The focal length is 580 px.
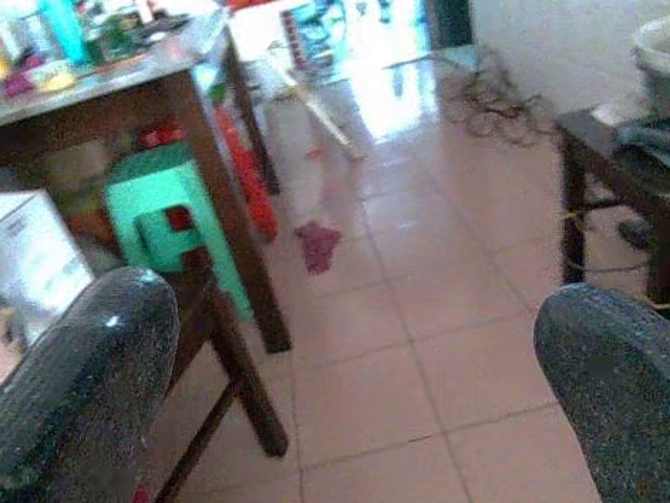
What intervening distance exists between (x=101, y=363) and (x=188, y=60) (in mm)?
968

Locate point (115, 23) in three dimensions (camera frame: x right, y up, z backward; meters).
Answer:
(-0.455, 0.474, -1.200)

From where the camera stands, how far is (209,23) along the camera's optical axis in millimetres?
1336

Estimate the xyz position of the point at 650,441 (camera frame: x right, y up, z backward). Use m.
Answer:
(0.039, -0.024, -0.073)

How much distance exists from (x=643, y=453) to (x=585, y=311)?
2.4 centimetres

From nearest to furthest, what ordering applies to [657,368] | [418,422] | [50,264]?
[657,368] < [50,264] < [418,422]

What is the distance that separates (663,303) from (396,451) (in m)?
0.487

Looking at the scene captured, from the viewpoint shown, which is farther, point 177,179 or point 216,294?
point 177,179

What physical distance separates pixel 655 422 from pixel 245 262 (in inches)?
43.54

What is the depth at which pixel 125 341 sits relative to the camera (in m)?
0.078

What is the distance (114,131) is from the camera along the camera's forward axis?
40.33 inches

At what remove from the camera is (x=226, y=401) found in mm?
889

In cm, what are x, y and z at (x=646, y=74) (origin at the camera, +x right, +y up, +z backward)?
(49.2, 28.0, -93.0)

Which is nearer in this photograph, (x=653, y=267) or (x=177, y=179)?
(x=653, y=267)

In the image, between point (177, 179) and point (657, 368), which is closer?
point (657, 368)

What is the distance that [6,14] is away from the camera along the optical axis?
4.117ft

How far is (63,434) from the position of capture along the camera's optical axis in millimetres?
61

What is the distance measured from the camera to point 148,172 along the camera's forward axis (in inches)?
49.15

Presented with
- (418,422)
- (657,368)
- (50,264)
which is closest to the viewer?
(657,368)

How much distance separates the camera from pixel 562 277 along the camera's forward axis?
1188 millimetres

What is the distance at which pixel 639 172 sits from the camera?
0.867m

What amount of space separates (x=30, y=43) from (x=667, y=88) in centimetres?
123.4

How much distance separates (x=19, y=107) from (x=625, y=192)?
1003 millimetres
